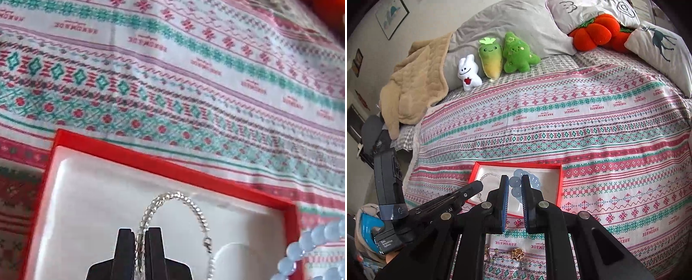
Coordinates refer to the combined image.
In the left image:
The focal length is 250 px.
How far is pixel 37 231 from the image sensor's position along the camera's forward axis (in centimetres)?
14.4

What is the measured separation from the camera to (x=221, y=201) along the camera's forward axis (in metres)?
0.21

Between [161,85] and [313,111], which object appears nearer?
[161,85]

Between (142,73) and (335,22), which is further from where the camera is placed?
(335,22)

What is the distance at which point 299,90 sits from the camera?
0.44 metres

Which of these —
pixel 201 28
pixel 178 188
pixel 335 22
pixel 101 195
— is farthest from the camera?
pixel 335 22

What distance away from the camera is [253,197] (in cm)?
22.0

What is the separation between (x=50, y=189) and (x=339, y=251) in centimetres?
35.3

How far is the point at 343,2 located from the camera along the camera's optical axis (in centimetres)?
69.4

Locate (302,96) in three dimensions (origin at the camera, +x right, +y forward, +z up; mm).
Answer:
(205, 435, 69)

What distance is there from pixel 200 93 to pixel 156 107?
0.07 metres

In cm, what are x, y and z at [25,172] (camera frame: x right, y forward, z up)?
(-10.8, 19.9, -2.3)

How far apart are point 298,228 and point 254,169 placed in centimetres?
10.1

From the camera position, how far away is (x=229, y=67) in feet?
1.24

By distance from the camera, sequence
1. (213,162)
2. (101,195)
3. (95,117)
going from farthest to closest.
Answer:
(213,162), (95,117), (101,195)

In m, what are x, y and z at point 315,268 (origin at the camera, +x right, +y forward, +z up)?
(0.165, 0.287, -0.141)

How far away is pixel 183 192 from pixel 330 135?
350 millimetres

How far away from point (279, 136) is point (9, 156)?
1.040ft

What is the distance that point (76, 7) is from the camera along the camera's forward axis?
0.952 ft

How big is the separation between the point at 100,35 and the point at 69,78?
7.6 centimetres

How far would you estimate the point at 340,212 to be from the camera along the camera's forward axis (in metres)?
0.36

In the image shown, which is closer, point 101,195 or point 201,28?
point 101,195

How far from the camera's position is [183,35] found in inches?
13.83
